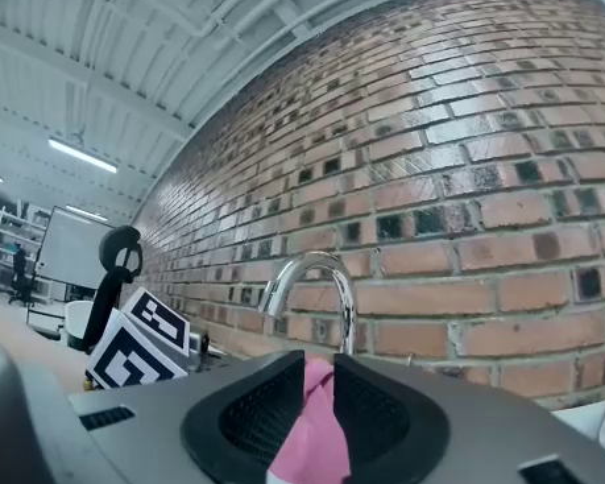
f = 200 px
The point at x=353, y=340 and the faucet at x=347, y=302: distance? -> 53 millimetres
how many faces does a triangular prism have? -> five
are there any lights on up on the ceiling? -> yes, there are long lights glowing on the ceiling.
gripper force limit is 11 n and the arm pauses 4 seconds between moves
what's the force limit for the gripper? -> 11 n
Estimate how far from the lens the faucet at x=347, y=302 is. -> 248 millimetres
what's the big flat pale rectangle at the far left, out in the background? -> a whiteboard, by the look of it
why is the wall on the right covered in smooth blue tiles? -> it isn't tiled in blue, it's a wall of mostly reddish-orange bricks.
Please tell me whether the point at x=289, y=124 or the point at x=376, y=339 is farther from the camera. -> the point at x=289, y=124
